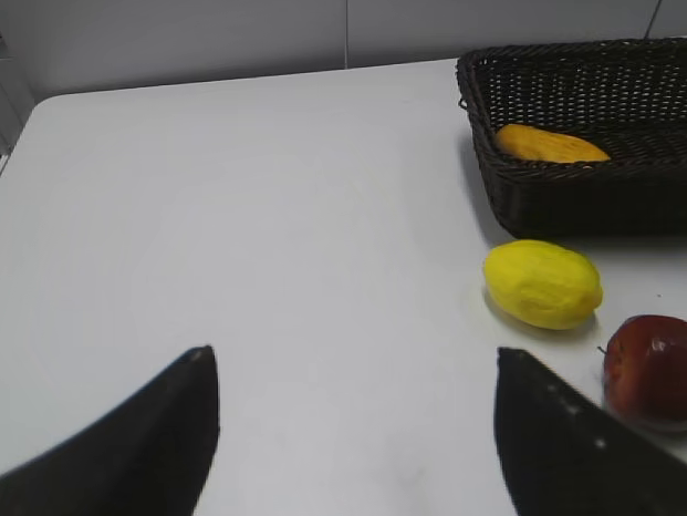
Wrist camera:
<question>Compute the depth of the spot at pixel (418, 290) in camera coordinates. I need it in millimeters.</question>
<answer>That's 456 mm.</answer>
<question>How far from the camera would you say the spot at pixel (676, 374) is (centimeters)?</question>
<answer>It's 32.2 cm away.</answer>
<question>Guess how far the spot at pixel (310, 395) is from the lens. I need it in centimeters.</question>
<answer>The spot at pixel (310, 395) sits about 39.5 cm away.</answer>
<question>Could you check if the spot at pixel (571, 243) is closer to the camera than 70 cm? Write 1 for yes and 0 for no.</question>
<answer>1</answer>
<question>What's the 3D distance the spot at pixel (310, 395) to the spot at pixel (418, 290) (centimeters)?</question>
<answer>Roughly 12.8 cm.</answer>
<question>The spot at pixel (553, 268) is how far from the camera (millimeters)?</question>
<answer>About 391 mm.</answer>
